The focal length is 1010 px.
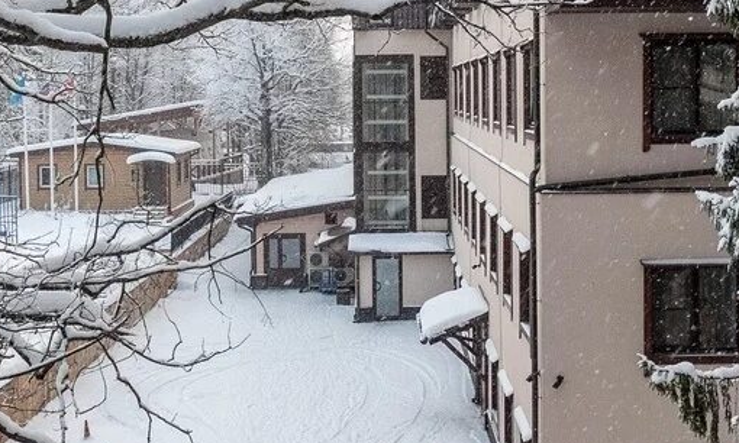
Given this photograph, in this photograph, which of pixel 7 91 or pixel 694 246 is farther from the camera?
pixel 694 246

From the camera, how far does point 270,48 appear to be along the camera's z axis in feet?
156

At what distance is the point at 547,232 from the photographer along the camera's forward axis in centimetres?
1321

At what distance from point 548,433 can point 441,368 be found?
453 inches

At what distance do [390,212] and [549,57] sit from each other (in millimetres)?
18656

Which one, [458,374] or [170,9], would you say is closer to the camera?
[170,9]

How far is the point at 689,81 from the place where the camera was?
42.5ft

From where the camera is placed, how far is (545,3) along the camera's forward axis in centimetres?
639

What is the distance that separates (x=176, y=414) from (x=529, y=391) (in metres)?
9.52

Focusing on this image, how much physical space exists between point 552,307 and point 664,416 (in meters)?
1.99

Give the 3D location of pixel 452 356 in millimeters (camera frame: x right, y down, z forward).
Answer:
(2109, 3346, 26046)

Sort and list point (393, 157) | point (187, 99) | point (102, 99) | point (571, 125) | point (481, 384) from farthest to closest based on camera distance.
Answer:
point (187, 99)
point (393, 157)
point (481, 384)
point (571, 125)
point (102, 99)

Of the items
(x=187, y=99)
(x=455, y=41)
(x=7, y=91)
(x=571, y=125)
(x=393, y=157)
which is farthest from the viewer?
(x=187, y=99)

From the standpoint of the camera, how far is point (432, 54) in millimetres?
30077

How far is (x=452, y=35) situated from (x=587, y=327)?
16.1 meters

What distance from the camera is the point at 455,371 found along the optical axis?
81.1 ft

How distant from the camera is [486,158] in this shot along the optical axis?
20.1m

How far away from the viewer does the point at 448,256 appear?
30.4 m

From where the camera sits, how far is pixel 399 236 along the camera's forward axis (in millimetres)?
30568

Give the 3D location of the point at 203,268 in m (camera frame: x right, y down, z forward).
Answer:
(-0.78, 0.21, 4.86)

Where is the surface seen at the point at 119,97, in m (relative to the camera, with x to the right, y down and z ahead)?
(-14.05, -7.04, 56.82)

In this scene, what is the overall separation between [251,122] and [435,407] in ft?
110

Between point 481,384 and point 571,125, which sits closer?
point 571,125
